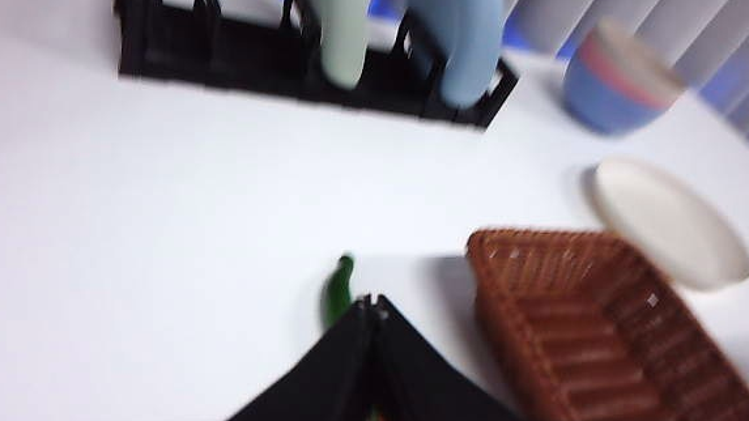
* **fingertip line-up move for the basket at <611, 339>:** right: 19.7 centimeters, then down: 21.1 centimeters
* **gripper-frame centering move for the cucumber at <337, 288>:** left: 2.4 centimeters, then down: 13.7 centimeters
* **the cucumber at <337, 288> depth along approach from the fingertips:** 25.7 centimeters
